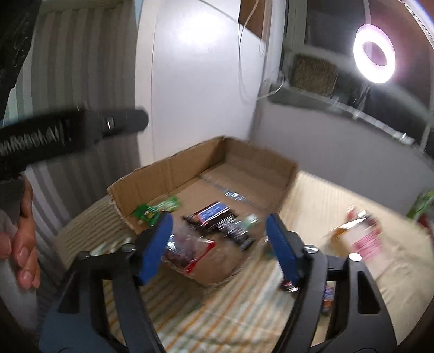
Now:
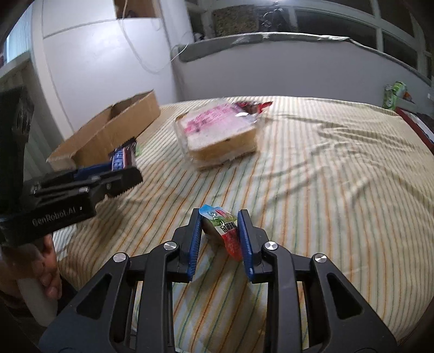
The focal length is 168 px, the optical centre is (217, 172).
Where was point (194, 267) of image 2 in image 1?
on the gripper
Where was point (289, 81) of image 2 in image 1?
[353, 166]
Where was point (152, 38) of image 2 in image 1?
[254, 62]
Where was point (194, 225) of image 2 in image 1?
on the gripper
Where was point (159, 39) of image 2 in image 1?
[258, 66]
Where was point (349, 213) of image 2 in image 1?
out of view
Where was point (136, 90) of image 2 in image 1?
[225, 114]
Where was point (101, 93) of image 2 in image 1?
[196, 102]
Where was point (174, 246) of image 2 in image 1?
on the gripper
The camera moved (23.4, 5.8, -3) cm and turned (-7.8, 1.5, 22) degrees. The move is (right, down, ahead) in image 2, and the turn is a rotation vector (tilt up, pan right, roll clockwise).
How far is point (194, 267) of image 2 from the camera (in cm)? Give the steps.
Same point in image 1: it moves with the camera, so can't triangulate
Depth by eye: about 7.5 cm
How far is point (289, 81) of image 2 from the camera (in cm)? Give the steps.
Same point in image 1: (353, 166)
Lens distortion: too large to triangulate
Depth by eye: about 61.7 cm
